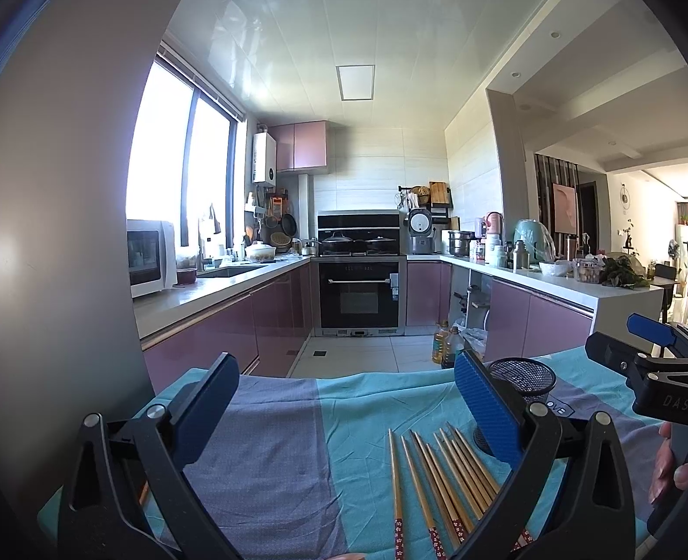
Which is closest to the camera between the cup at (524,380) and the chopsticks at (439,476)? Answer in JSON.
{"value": "chopsticks"}
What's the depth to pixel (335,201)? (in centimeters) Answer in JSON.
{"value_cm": 278.7}
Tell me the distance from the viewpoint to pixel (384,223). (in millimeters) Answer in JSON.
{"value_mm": 2671}
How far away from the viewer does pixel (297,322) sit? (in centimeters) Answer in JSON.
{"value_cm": 198.3}
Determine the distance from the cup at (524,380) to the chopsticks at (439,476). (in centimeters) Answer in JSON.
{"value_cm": 13.9}
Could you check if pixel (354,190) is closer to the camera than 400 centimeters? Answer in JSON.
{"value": true}
